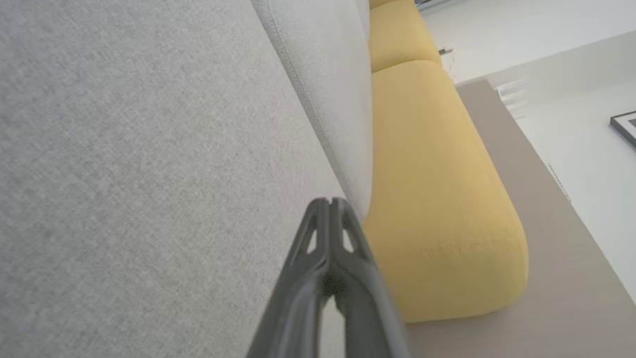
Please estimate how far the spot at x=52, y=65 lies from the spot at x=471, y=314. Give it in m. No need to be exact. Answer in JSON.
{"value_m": 0.97}
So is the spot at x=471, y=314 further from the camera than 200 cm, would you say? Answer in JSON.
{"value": false}
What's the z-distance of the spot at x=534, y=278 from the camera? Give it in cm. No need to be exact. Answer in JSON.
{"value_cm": 92}
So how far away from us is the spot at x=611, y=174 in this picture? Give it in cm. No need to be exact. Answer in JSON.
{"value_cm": 136}
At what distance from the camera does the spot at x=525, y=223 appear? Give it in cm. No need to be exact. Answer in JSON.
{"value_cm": 105}
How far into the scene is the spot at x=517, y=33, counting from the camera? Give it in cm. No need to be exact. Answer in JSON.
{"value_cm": 206}
